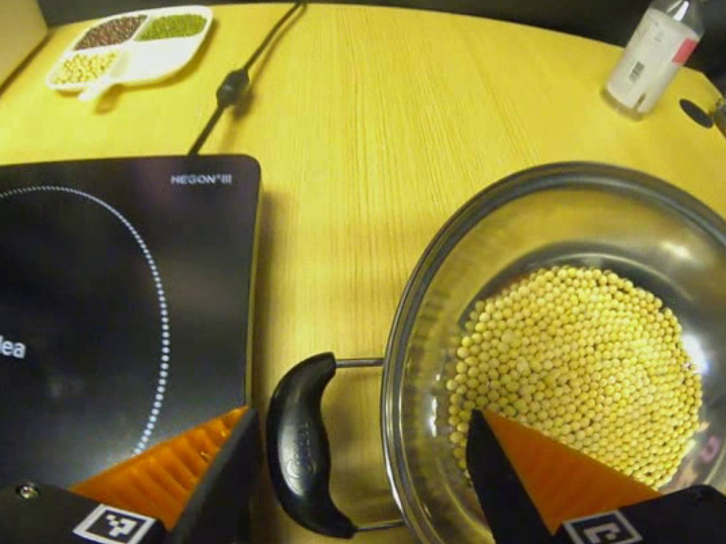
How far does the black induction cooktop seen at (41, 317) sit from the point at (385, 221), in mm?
Around 203 mm.
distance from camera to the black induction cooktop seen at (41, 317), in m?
Around 0.161 m.
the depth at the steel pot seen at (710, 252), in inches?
Around 7.7 in.
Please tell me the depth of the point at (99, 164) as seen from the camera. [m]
Around 0.206 m.
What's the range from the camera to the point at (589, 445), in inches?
Around 7.6 in.
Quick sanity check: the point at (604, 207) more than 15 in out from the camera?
No.
